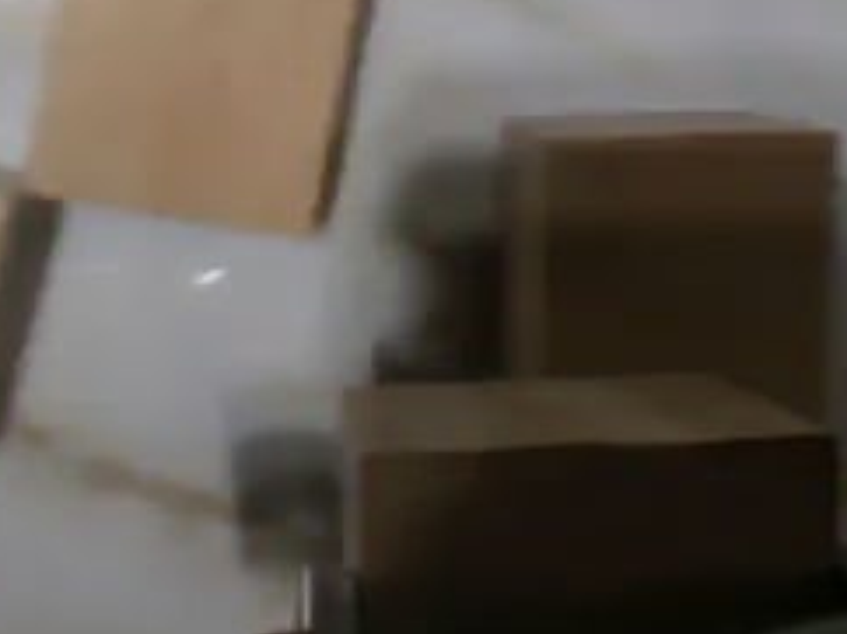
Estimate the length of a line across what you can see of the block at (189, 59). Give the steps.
True span ≈ 5.3 cm
Opposite edges: (51, 35), (347, 87)
Span in the image = √((347 - 51)² + (87 - 35)²) = 301 px
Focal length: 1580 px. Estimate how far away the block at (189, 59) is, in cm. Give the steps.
Distance = focal length · true span / span in the image = 1580 · 5.3 / 301 = 27.8 cm
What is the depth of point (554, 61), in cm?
34.5
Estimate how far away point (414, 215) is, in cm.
34.3
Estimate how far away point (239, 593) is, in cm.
34.3
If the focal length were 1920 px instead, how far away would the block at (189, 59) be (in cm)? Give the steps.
Distance = focal length · true span / span in the image = 1920 · 5.3 / 301 = 33.8 cm
